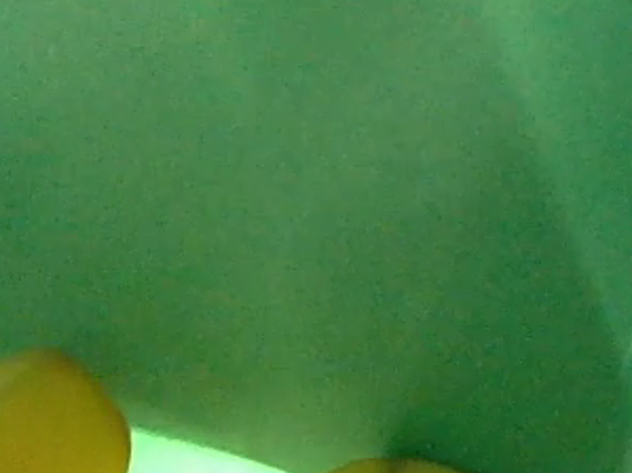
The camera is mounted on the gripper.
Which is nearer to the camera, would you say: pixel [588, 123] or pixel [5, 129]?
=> Pixel [588, 123]
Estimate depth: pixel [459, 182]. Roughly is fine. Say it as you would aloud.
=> Seven centimetres
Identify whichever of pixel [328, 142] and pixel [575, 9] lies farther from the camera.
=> Pixel [328, 142]
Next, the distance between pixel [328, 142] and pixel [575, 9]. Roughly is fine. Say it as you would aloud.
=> Three centimetres
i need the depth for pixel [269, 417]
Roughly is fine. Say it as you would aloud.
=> Eleven centimetres
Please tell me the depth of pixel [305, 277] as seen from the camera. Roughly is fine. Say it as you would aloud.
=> Nine centimetres
